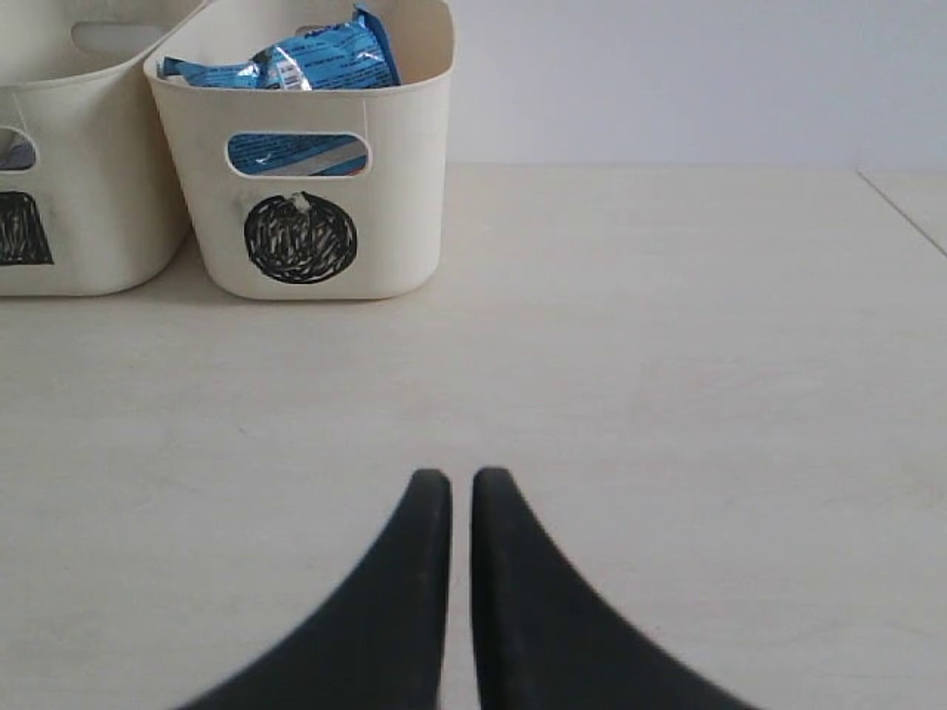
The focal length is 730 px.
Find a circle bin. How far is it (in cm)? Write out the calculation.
Pixel: (382, 210)
Endpoints: (172, 150), (446, 150)
Size in pixels = 446 - 172 = 274 px
True size ~ 15.7 cm
Distance = focal length * true size / size in pixels = 730 * 15.7 / 274 = 41.8 cm
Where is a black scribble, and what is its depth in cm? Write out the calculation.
Pixel: (301, 235)
Endpoints: (246, 238), (355, 238)
Size in pixels = 355 - 246 = 109 px
True size ~ 6.5 cm
Distance = focal length * true size / size in pixels = 730 * 6.5 / 109 = 43.5 cm
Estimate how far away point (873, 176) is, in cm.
64.6
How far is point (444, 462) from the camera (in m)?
0.360
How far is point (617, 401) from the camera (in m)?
0.399
